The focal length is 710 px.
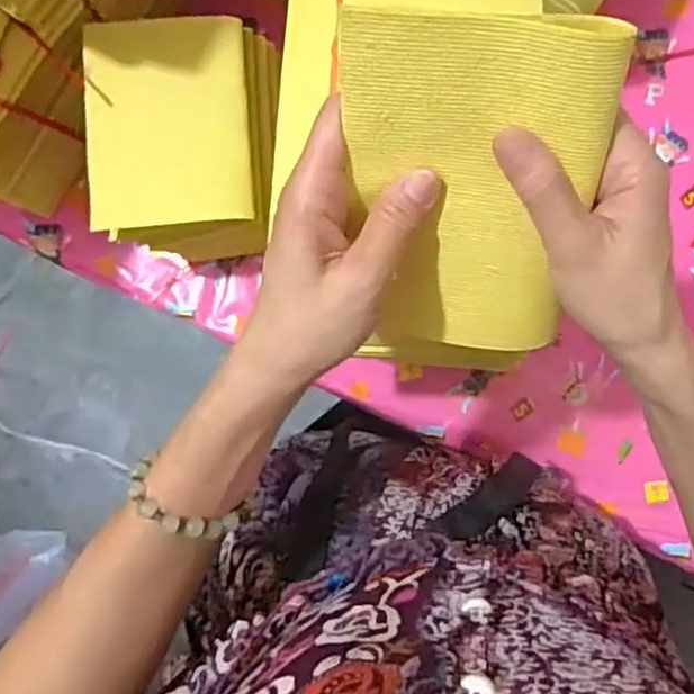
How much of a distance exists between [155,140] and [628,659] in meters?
0.468

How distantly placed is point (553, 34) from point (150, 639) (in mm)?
319

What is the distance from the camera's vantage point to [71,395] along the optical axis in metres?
1.454

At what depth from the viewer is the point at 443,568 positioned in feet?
1.150

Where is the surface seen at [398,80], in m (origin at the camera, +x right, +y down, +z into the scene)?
(0.022, -0.106, 0.273)

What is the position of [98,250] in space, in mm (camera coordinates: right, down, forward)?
(-217, -93, 681)

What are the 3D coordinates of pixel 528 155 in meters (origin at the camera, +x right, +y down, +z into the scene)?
(0.074, -0.078, 0.275)

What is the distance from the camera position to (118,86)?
1.787ft

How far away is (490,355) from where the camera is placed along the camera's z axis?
0.649 meters

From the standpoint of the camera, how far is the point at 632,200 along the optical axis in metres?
0.282

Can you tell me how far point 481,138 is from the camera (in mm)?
287

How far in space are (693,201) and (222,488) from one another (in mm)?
525

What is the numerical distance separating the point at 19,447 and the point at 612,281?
138.5 cm

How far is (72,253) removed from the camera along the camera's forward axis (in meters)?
0.680

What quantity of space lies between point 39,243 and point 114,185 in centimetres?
17.0

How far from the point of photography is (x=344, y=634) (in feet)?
0.981

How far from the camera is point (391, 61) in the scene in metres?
0.267
